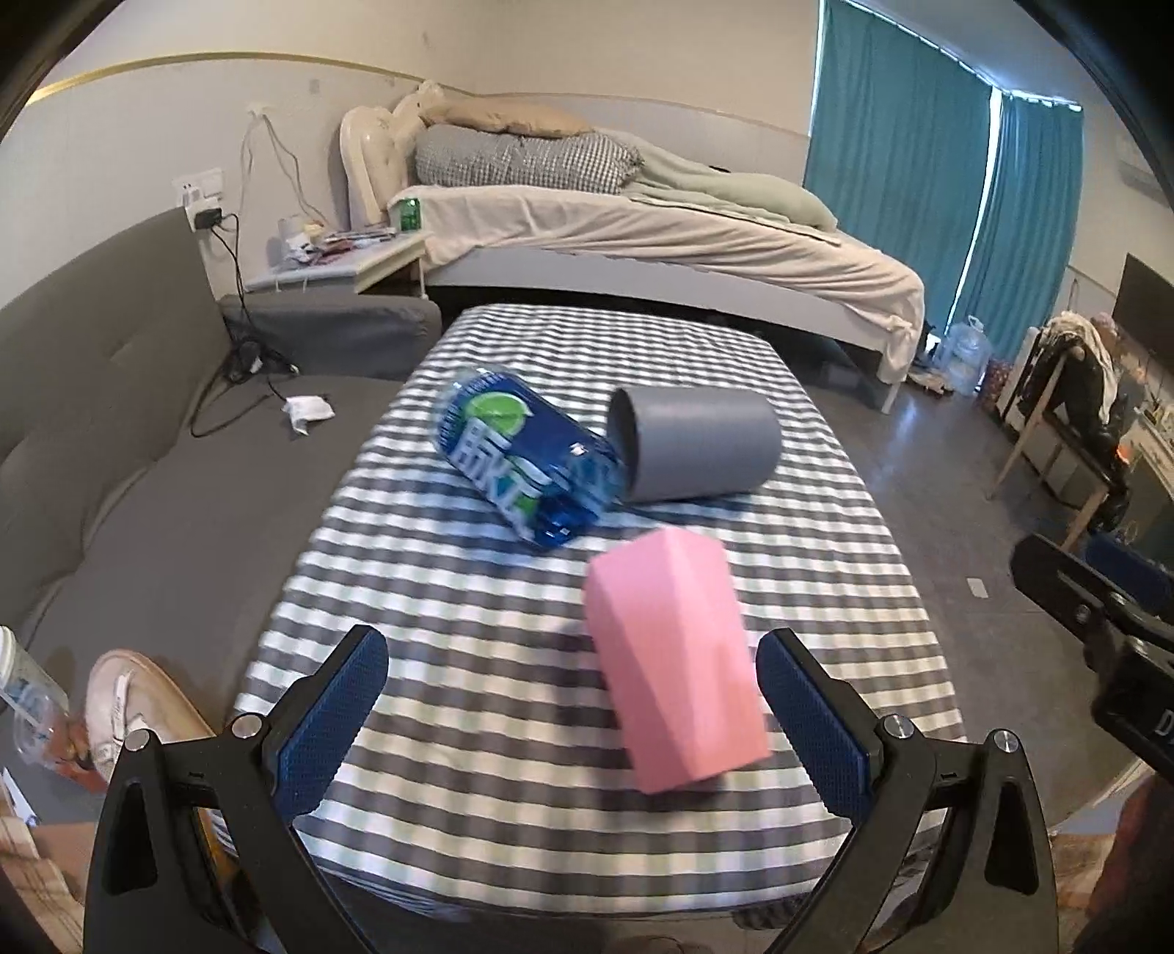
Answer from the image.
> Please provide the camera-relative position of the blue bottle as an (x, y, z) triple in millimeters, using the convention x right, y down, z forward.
(-24, -19, 216)
